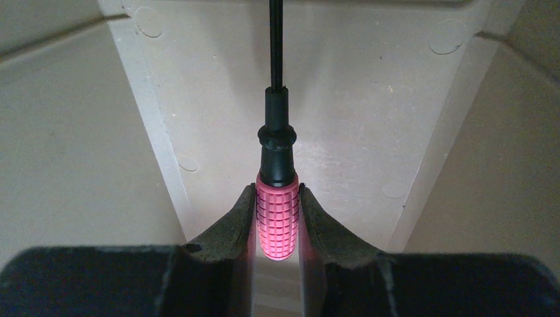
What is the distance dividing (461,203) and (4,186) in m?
0.207

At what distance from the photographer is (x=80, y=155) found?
0.474 feet

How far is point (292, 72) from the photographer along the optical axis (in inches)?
6.17

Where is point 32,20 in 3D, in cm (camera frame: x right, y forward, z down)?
(-10.1, 11.4, -5.6)

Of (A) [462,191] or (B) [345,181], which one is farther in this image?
(B) [345,181]

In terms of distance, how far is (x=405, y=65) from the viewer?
14.3 centimetres

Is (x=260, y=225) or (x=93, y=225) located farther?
(x=93, y=225)

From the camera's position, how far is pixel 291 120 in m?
0.176

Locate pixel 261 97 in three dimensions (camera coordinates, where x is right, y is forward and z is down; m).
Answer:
(-0.013, 0.169, -0.036)

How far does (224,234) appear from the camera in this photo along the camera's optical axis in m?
0.085

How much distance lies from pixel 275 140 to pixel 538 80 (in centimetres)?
9.9

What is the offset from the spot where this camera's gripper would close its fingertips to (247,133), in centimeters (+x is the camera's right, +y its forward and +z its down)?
(-2.2, 3.8, -3.4)

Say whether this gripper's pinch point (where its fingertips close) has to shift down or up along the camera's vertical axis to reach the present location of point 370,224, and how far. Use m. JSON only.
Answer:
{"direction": "down", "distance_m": 0.035}

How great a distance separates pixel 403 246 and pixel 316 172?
0.314 ft

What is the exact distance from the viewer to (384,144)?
17.4 cm

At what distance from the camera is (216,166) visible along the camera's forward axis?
0.696 ft

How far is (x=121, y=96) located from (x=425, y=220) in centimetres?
20.7

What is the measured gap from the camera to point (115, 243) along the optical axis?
0.585ft

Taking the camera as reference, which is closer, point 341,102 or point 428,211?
point 341,102

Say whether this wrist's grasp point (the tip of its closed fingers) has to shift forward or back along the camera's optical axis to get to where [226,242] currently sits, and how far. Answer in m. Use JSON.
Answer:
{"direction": "back", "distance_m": 0.072}

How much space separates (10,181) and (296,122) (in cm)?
13.8

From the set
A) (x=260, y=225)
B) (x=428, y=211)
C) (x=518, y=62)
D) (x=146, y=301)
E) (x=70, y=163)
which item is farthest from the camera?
(x=428, y=211)

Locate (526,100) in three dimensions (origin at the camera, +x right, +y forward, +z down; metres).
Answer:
(0.092, 0.106, -0.022)

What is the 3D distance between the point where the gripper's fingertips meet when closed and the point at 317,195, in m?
0.070

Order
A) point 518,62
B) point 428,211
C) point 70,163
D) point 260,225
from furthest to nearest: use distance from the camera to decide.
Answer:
point 428,211 > point 70,163 > point 518,62 > point 260,225

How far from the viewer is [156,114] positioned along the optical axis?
7.47 inches

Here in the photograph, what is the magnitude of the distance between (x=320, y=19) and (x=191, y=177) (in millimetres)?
150
